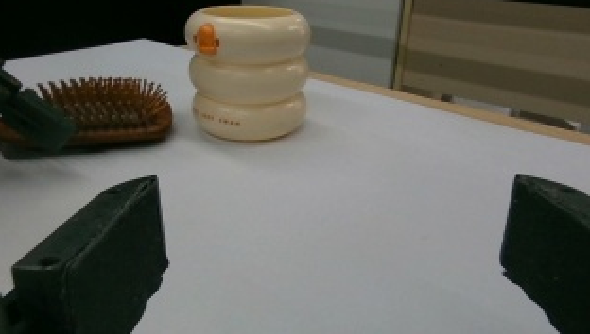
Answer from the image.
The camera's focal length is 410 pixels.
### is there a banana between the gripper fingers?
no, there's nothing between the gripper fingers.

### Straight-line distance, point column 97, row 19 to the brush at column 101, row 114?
around 1302 mm

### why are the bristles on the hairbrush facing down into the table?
they aren't facing down, the bristles are pointing up.

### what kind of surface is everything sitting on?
it's all on a plain white tabletop.

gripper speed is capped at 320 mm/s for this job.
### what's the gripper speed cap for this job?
the cap is 320 mm/s.

